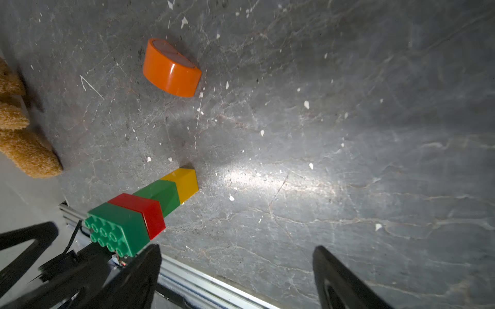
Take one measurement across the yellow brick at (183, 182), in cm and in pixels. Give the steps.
Actual span ≈ 4.0 cm
Opposite edges: (174, 171), (193, 194)
Span in the image = √((193 − 174)² + (194 − 171)²) = 30 px
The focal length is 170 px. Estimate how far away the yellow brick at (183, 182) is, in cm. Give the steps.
Depth = focal length × actual span / span in the image = 170 × 4.0 / 30 = 22.7 cm
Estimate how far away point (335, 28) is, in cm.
13.6
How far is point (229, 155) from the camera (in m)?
0.22
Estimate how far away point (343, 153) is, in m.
0.16
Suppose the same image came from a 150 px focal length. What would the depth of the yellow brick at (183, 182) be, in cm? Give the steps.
Depth = focal length × actual span / span in the image = 150 × 4.0 / 30 = 20.0 cm
